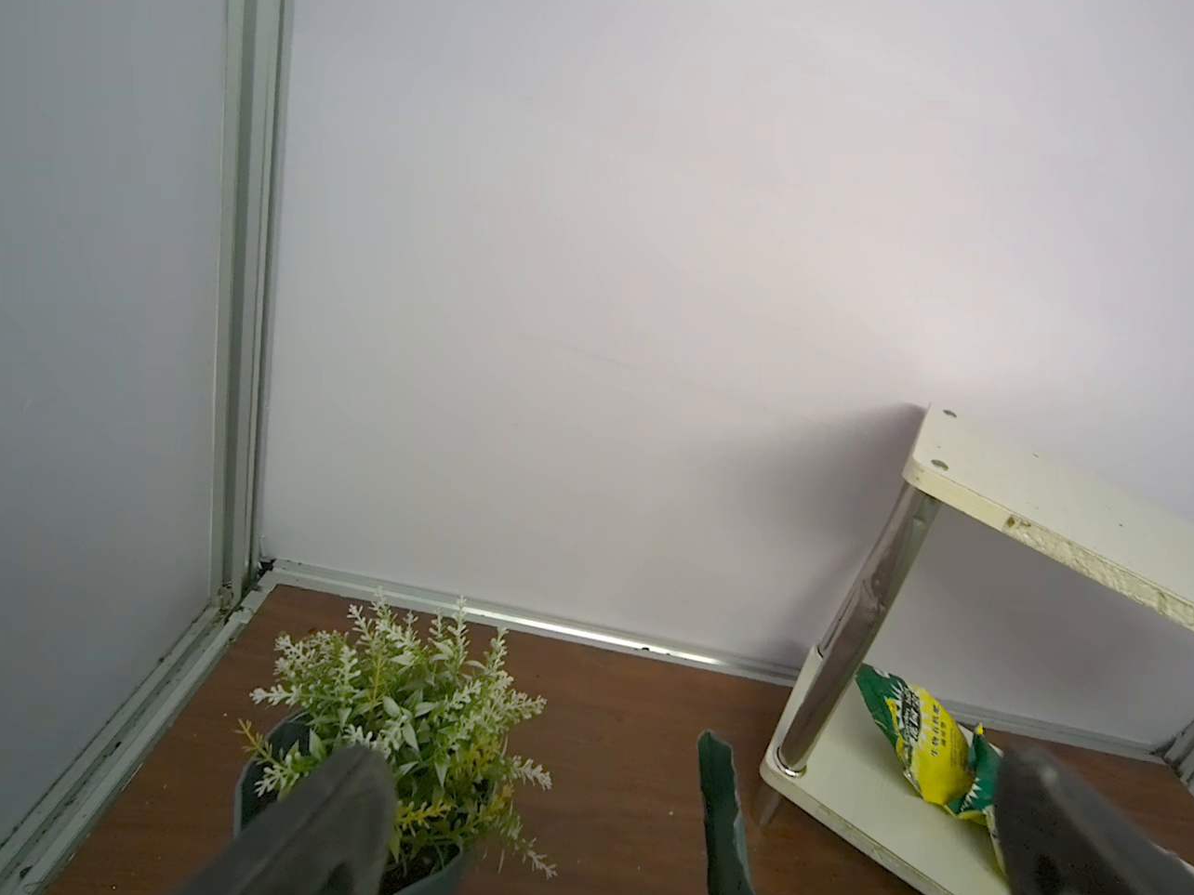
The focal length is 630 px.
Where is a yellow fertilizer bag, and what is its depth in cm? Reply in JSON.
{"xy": [951, 759], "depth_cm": 54.9}
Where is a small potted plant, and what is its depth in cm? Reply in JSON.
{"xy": [393, 690], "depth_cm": 34.8}
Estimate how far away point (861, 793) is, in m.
0.533
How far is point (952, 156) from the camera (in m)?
0.529
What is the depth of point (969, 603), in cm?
70.6
